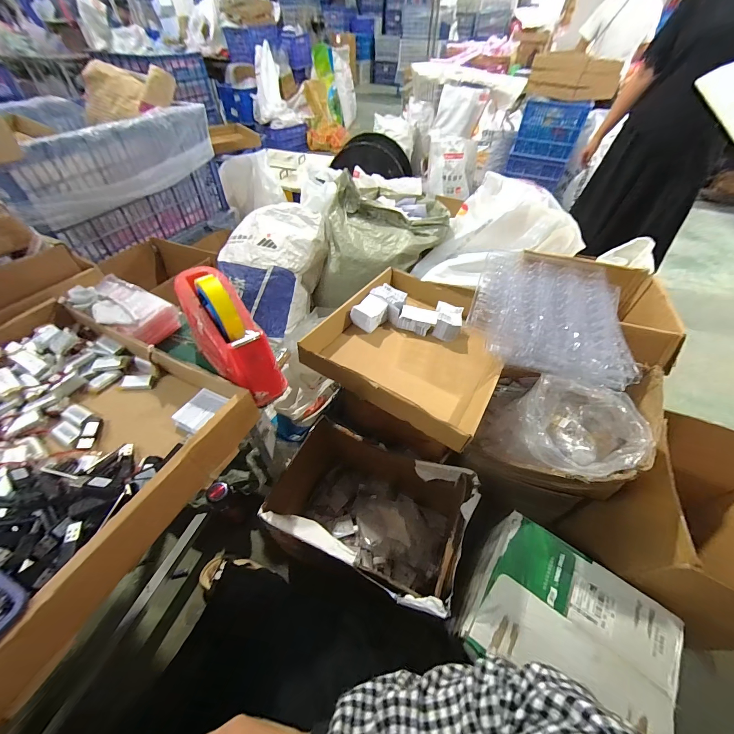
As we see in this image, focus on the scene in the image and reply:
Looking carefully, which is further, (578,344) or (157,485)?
(578,344)

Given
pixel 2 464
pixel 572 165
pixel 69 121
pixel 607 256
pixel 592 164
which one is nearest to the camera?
pixel 2 464

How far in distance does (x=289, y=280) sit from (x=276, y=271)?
5.7 centimetres

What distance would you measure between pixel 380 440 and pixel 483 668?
1.986 feet

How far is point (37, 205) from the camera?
2.898ft

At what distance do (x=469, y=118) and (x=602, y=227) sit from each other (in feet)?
4.397

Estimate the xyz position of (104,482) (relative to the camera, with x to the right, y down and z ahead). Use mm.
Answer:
(-259, 115, 304)

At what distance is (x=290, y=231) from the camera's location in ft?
3.736

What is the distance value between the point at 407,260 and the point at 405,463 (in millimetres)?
745

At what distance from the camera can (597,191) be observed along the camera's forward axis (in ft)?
5.184

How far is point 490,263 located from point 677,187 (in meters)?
1.445

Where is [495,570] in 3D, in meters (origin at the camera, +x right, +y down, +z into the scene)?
(0.264, 0.417, 0.632)

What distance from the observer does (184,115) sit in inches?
46.71

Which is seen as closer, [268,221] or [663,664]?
[663,664]

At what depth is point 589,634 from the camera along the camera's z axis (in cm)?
57.5

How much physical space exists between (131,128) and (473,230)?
4.033ft

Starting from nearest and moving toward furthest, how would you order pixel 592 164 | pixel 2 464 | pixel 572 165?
1. pixel 2 464
2. pixel 592 164
3. pixel 572 165

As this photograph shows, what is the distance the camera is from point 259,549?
968 millimetres

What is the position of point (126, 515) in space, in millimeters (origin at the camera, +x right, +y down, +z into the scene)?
(-215, 133, 275)

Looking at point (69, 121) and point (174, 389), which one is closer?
point (174, 389)

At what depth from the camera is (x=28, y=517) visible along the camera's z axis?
293mm

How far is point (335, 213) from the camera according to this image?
1200 mm

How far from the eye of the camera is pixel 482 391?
0.589 m
